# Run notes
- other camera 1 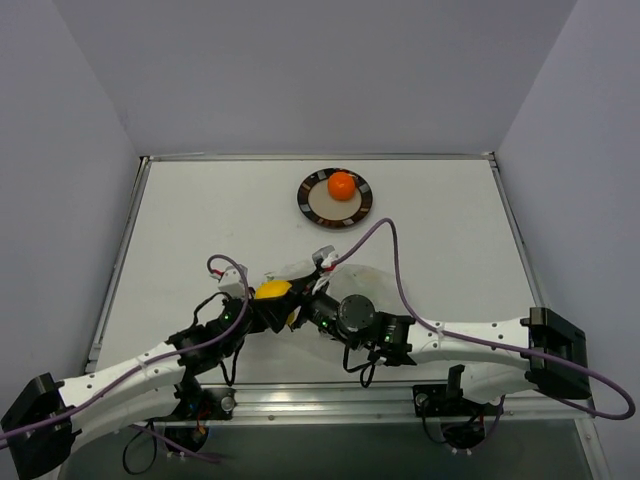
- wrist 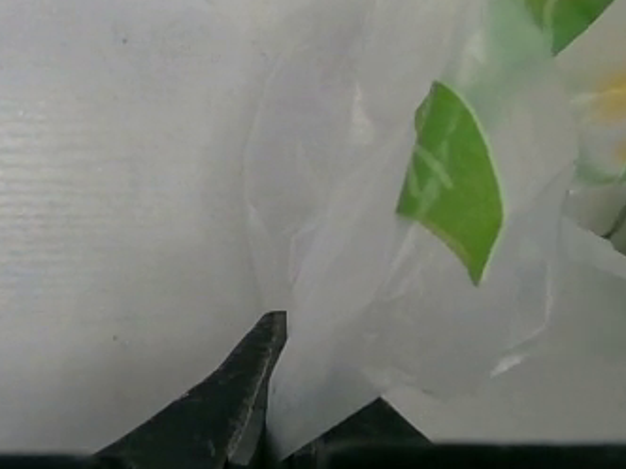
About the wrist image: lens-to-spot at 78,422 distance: 7 in
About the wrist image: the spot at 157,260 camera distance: 8 in
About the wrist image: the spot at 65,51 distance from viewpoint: 8 in
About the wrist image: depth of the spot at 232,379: 4 in
